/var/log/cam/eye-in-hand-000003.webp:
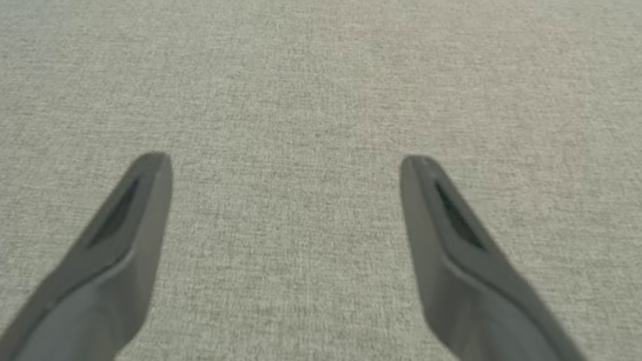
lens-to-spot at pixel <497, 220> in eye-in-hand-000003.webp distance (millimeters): 216
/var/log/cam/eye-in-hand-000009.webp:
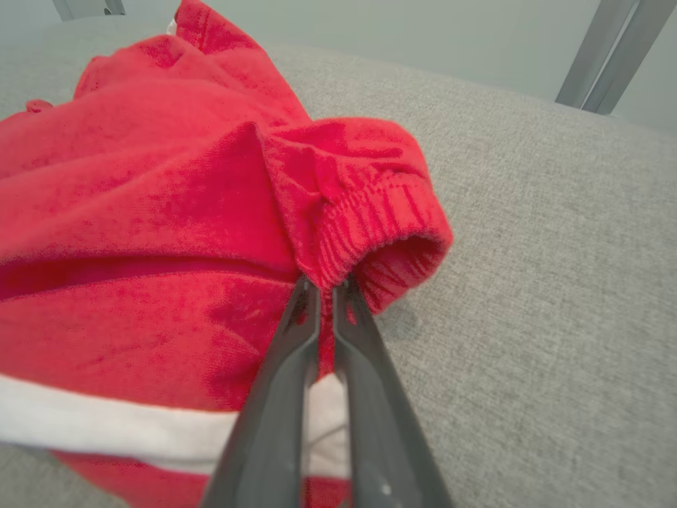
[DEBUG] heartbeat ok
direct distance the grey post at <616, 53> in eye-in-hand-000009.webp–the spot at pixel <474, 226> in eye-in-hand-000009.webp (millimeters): 476
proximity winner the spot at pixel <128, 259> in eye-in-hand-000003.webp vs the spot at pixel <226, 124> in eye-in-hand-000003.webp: spot at pixel <128, 259> in eye-in-hand-000003.webp
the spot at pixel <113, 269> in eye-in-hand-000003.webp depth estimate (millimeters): 76
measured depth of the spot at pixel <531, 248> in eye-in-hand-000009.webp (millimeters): 146
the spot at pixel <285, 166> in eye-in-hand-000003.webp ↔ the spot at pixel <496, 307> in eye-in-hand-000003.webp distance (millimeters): 156
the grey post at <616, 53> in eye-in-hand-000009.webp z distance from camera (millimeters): 444
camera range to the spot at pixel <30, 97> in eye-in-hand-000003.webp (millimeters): 247
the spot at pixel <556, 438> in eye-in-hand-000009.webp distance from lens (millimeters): 102
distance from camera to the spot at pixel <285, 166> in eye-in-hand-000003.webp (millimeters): 227
